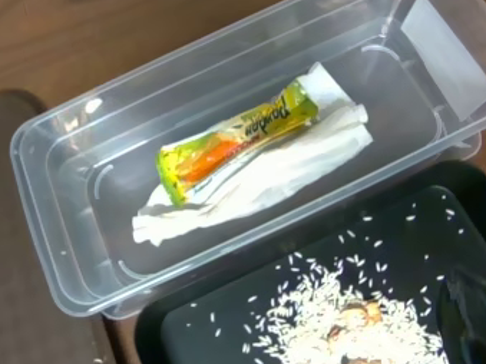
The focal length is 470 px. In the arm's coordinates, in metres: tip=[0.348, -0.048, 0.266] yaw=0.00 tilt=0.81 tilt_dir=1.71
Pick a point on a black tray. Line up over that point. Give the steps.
Black tray: pixel (472, 238)
Where the gripper would land: (256, 313)
Gap right in the picture ≈ 0.162 m
Gap up in the picture ≈ 0.053 m
Picture right, in the arm's axes = (cos(yaw), sin(yaw)) = (cos(0.00), sin(0.00)) = (1.000, 0.000)
Picture up, in the arm's axes = (-sin(yaw), cos(yaw)) = (0.000, 1.000)
Move = gap right · picture right + gap up · picture up = 0.162 · (1.000, 0.000) + 0.053 · (0.000, 1.000) = (0.162, 0.053) m
Goal = tip + move = (0.348, -0.048) + (0.162, 0.053) = (0.510, 0.005) m
Length of the move = √(0.162² + 0.053²) = 0.170 m
Lined up already (within 0.02 m)? 0.170 ≥ 0.02, so no
